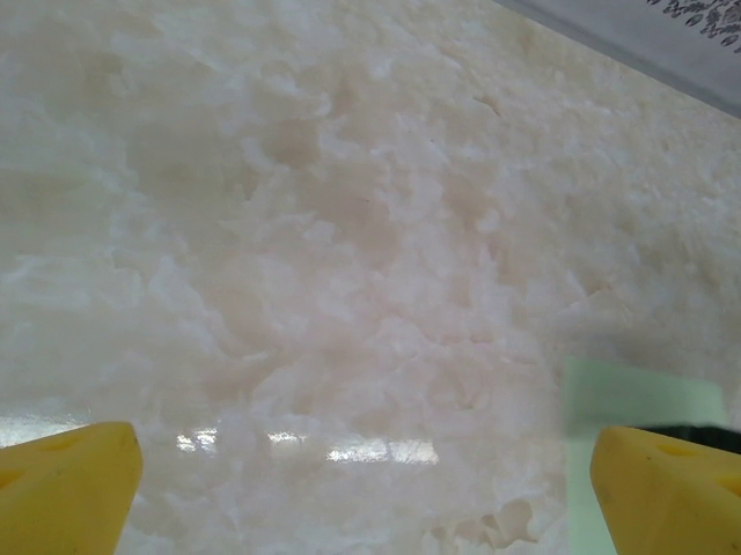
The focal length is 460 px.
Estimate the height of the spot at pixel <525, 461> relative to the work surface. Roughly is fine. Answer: 0 millimetres.
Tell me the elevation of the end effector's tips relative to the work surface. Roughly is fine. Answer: 161 millimetres.
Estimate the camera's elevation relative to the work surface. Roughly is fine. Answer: 252 millimetres.
